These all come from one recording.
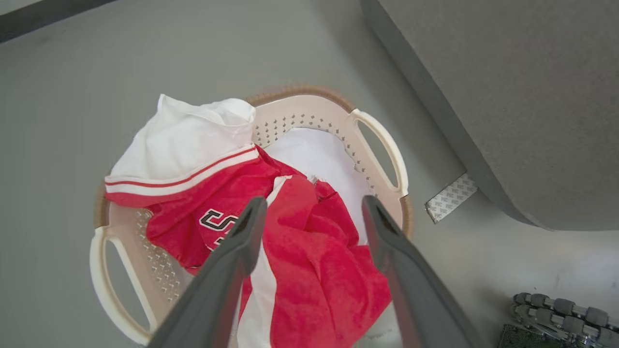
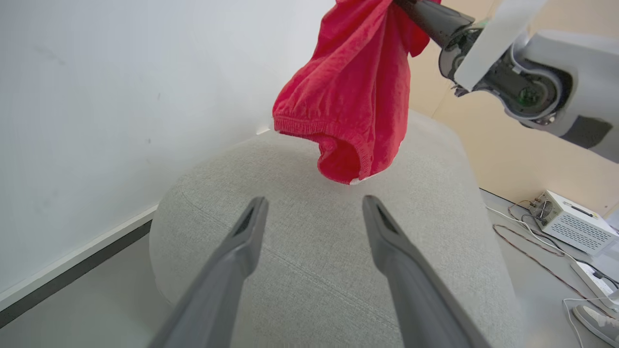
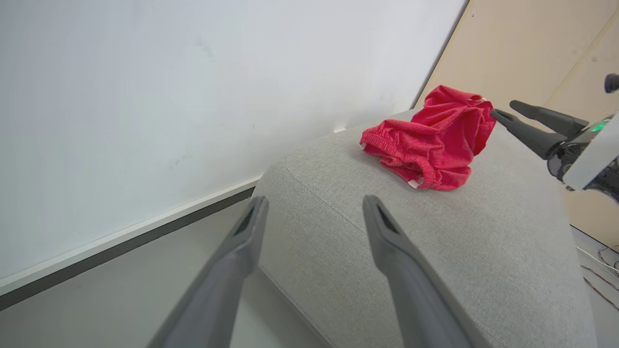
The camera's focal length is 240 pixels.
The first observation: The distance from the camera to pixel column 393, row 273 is 0.076 m.
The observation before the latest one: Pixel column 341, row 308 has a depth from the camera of 0.264 m.
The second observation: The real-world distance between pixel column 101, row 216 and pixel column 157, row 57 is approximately 0.344 m.
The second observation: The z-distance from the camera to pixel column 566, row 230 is 1.279 m.
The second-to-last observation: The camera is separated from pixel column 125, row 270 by 0.523 m.
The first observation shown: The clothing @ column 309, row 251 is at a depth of 0.222 m.
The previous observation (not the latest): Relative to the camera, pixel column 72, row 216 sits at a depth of 0.423 m.
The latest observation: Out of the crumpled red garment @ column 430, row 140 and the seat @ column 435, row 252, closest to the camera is the seat.
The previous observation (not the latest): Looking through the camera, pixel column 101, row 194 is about 0.456 m away.
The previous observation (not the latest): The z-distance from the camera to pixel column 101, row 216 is 0.479 m.
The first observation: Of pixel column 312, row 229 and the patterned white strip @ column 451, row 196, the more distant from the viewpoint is the patterned white strip @ column 451, row 196.
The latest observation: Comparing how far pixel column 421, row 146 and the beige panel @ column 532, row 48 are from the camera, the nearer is pixel column 421, row 146.
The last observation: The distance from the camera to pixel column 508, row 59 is 1.041 m.
